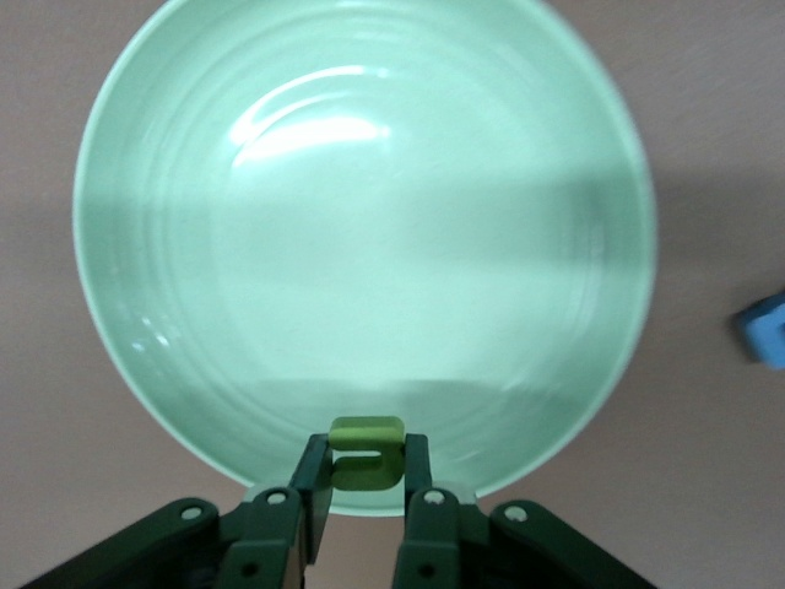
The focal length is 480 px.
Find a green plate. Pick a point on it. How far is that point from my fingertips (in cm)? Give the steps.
Where the fingertips would meet: pixel (366, 479), depth ≈ 16.4 cm
Green plate: pixel (352, 207), depth ≈ 18.0 cm
Forward = object depth − fingertip depth = 18.0 − 16.4 = 1.6 cm
Right of the fingertips ≈ -0.6 cm
Down from the fingertips ≈ -9.7 cm
Total distance = √(forward² + right² + down²) = √(1.6² + (-0.6)² + (-9.7)²) = 9.8 cm
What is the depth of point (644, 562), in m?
0.218
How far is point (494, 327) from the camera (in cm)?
18.7
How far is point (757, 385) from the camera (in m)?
0.189
